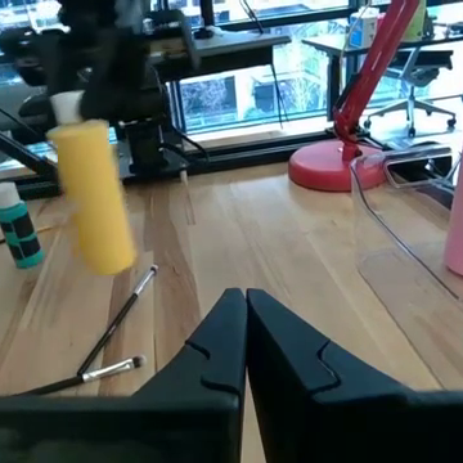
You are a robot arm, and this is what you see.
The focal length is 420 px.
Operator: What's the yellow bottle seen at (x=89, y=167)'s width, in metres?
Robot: Best guess: 0.043 m.
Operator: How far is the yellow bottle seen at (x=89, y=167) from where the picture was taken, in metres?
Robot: It's 0.347 m away.
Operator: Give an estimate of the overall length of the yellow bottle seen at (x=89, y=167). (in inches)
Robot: Around 5.5 in long.
